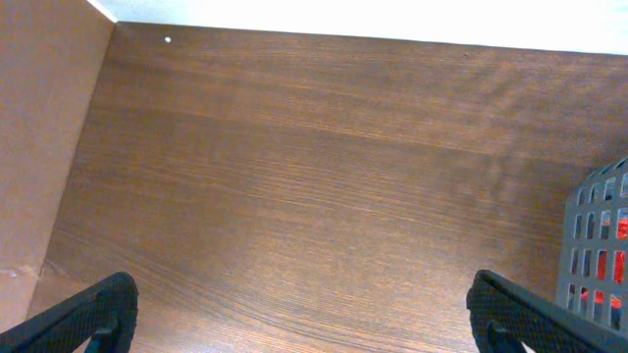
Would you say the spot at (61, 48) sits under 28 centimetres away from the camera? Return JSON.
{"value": false}

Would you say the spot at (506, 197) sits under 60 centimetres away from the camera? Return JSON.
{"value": true}

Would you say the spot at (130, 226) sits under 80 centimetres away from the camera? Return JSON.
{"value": true}

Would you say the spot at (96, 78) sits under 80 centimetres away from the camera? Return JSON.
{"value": true}

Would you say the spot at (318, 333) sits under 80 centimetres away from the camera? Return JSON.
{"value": true}

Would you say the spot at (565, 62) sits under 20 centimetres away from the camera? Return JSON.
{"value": false}

